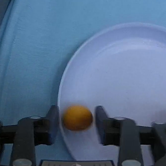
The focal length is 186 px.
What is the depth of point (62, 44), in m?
0.241
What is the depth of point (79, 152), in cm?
16.3
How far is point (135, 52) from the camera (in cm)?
22.6
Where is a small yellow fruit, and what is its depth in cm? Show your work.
Pixel: (77, 118)
Opposite edges: (77, 105), (77, 131)
Size in the image = 131 - 105 = 26 px
Physical size ≈ 2.3 cm
Depth = focal length · physical size / size in the image = 186 · 2.3 / 26 = 16.5 cm
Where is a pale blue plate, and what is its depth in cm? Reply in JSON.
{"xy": [140, 58], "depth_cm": 22.3}
